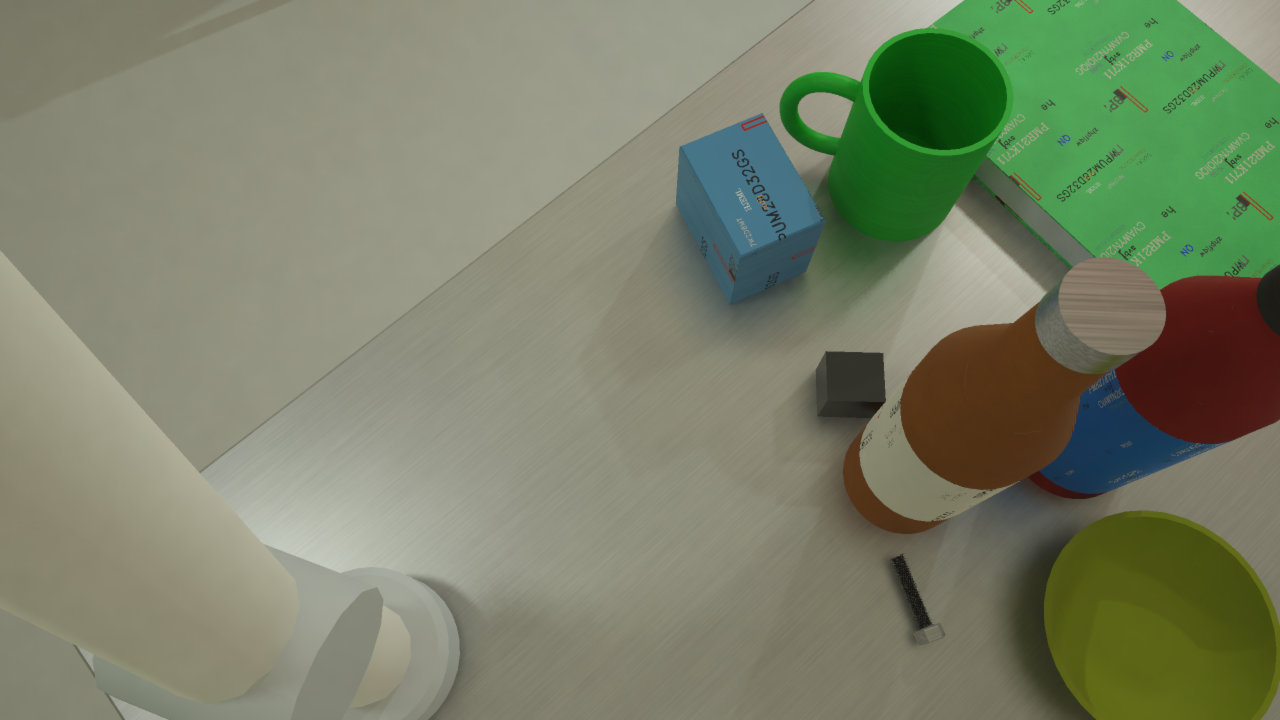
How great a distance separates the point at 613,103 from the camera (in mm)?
1579

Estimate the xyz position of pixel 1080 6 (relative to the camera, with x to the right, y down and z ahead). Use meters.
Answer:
(0.258, -0.207, 0.551)

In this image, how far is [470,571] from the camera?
1.541ft

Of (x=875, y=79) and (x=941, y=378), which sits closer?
(x=941, y=378)

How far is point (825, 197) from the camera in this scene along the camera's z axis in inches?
21.15

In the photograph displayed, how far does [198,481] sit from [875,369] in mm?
340

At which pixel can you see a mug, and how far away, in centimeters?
(922, 108), 52.1 centimeters

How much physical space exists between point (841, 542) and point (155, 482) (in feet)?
1.166

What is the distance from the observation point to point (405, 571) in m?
0.470

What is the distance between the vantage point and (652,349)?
19.99 inches

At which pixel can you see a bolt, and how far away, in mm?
(920, 611), 453 mm

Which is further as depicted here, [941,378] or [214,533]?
[941,378]

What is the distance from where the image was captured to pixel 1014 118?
0.527m

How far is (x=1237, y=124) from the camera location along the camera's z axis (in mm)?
525

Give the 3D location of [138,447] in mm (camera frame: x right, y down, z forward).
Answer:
(-95, 17, 178)

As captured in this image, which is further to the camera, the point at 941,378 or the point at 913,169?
the point at 913,169

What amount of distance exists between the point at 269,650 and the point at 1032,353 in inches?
9.50

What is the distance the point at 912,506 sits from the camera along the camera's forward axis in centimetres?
41.8

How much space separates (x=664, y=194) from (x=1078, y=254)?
9.02 inches
